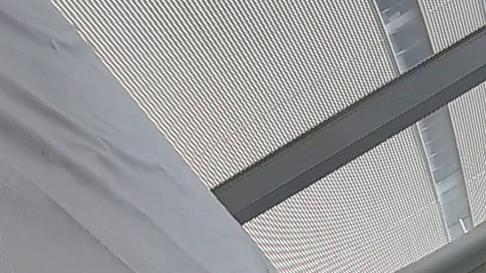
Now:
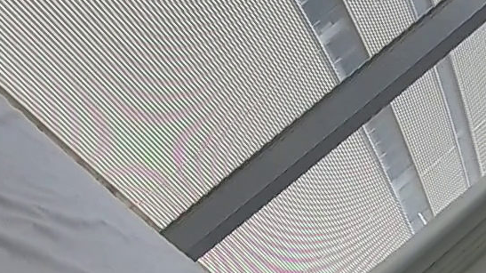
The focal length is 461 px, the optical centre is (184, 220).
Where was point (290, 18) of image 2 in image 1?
[359, 1]
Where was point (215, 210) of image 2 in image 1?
[257, 183]
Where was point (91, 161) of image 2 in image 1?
[143, 115]
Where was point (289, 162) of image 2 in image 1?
[342, 144]
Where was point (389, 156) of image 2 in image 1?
[438, 157]
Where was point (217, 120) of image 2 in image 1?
[275, 92]
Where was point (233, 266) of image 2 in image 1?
[268, 241]
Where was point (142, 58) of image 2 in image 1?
[210, 17]
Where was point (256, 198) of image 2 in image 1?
[303, 176]
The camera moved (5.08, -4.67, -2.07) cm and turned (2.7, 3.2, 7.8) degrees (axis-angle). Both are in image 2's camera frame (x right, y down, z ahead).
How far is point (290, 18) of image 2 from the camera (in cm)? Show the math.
Match in image 1: (359, 1)
Lens distortion: too large to triangulate
Estimated depth: about 136.3 cm
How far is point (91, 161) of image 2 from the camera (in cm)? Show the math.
Match in image 1: (143, 115)
Lens distortion: small
Corrected for the turn = (143, 115) rotated by (-2.7, -3.2, -7.8) degrees = (105, 145)
Shift in y = 145 - 161 = -16 px
Pixels from centre = 145 - 220 = -75 px
Depth = (focal length * move down - pixels from centre * move ahead) / shift = (461 * (-4.67) - (-75) * (-2.07)) / (-16) = (-2152.87 - 155.25) / (-16) = -2308.12 / (-16) = 144.3 cm
